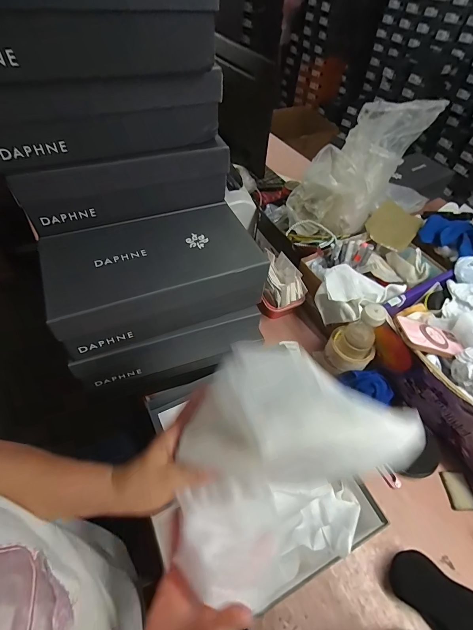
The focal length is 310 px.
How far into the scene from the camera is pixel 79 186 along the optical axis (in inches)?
16.48

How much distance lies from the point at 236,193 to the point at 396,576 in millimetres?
849

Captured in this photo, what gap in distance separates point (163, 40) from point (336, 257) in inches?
20.12

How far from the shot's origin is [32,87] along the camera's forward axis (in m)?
0.325

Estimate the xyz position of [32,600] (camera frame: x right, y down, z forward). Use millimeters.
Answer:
(-157, 220, 242)

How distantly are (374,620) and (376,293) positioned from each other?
0.508 m

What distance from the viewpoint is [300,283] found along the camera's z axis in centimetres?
71.4

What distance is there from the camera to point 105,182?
428 mm

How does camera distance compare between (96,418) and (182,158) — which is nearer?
(182,158)

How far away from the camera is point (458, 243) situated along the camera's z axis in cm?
75.0

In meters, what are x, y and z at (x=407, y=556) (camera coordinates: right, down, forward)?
(0.262, 0.369, 0.480)

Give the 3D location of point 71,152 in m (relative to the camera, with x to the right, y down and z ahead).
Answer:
(-0.208, -0.205, 0.396)

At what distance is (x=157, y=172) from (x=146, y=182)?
2.2 centimetres

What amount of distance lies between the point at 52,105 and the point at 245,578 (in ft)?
1.713

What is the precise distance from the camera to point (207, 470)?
0.994ft

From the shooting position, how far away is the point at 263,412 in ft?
0.929

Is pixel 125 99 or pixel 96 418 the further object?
pixel 96 418

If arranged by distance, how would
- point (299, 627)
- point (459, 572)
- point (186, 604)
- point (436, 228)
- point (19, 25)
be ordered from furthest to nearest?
point (436, 228) > point (459, 572) > point (299, 627) > point (19, 25) > point (186, 604)

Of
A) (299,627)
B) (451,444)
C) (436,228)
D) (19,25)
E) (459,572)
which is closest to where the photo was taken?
(19,25)

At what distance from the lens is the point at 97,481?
0.324 meters

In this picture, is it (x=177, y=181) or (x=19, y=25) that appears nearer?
(x=19, y=25)

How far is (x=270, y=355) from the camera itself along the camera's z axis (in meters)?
0.281

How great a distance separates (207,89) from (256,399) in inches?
15.30
